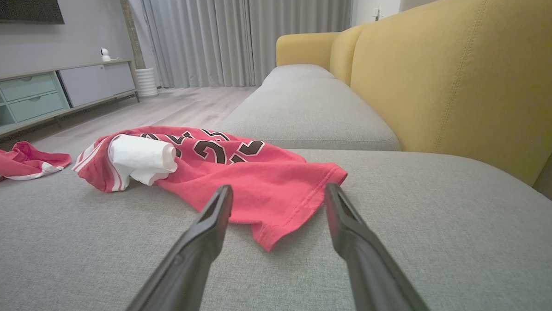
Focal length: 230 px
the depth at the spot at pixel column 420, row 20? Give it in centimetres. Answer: approx. 65.4 centimetres
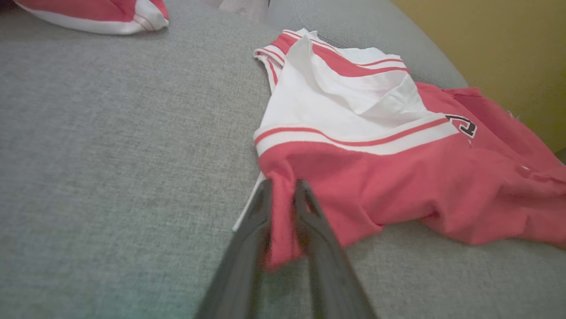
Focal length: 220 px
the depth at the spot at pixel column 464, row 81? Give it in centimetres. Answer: approx. 57.2 centimetres
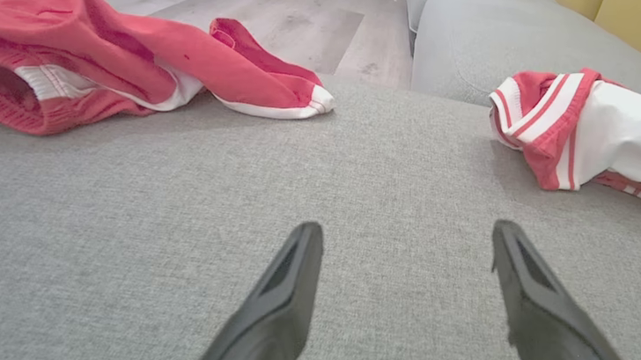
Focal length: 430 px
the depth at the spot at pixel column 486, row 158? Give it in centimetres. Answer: approx. 30.8 centimetres
